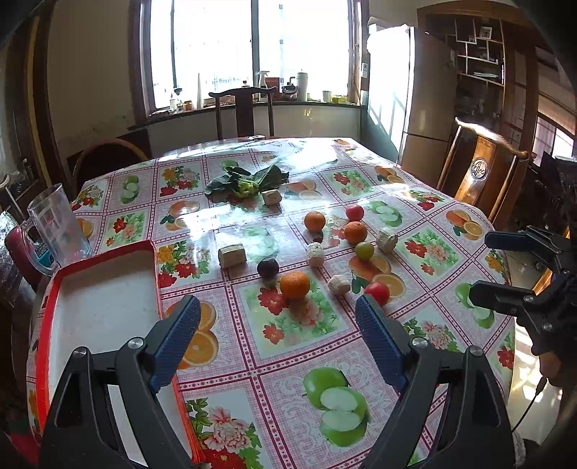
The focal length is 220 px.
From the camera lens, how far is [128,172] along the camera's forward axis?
0.45m

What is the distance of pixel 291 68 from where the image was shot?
4.607 ft

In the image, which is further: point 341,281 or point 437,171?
point 437,171

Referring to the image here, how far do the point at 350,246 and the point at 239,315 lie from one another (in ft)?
0.64

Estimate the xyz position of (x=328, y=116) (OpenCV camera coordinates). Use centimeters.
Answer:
(42.5, -99.1, 161.0)

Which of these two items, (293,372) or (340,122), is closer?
(293,372)

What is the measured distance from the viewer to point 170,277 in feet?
0.92

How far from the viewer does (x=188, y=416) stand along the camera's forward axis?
141 mm

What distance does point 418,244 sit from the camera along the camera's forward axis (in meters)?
0.32

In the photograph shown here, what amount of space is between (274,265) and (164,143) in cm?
157.9

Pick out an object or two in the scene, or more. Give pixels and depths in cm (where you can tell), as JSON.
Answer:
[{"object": "dining table", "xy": [447, 231], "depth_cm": 32.2}, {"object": "small green fruit", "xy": [364, 250], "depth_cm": 29.6}, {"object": "red-rimmed tray", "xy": [102, 306], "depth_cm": 22.6}, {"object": "dark plum", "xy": [268, 269], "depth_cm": 27.5}, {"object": "clear plastic jug", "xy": [60, 224]}]

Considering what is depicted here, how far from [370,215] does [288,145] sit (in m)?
0.33

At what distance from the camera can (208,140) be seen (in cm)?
146.8

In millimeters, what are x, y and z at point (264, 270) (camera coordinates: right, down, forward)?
(-16, 43, 275)

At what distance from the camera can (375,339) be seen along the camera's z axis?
0.08 m

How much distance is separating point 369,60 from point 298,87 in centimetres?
71.0

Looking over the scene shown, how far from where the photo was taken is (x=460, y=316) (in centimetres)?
21.0
